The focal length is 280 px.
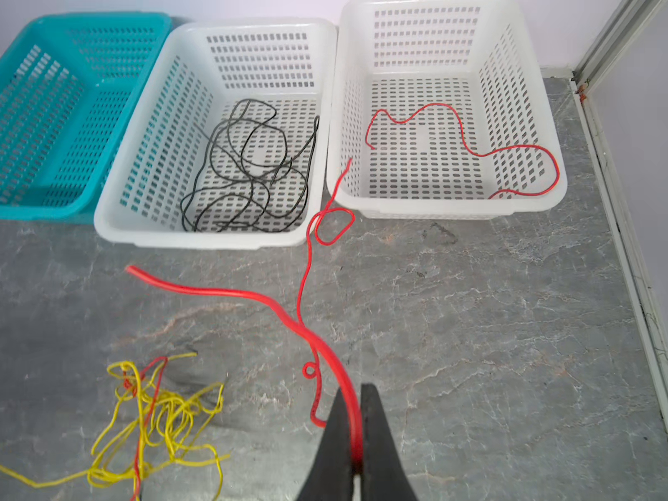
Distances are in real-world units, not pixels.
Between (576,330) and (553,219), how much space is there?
0.143 metres

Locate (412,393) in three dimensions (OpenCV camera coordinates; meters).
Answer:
(0.094, 0.158, 0.332)

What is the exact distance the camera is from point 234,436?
34.5 cm

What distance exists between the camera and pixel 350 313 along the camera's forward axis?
1.222 ft

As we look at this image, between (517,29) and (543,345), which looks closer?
(543,345)

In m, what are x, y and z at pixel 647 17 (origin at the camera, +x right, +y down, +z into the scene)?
(0.455, -0.316, 0.361)

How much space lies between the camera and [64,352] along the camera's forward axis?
1.344ft

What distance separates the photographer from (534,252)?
0.363 metres

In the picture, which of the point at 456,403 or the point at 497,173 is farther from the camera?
the point at 497,173

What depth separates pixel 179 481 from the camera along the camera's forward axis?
13.34 inches

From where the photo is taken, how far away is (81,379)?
1.292 feet

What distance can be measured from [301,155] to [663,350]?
543 mm

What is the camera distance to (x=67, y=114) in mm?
543

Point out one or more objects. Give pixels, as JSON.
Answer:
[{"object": "separate red cable", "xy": [253, 295]}]

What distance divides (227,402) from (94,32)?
61.4 centimetres

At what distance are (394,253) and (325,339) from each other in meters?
0.143

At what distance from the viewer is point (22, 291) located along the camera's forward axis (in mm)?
451

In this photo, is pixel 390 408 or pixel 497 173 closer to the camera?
pixel 390 408
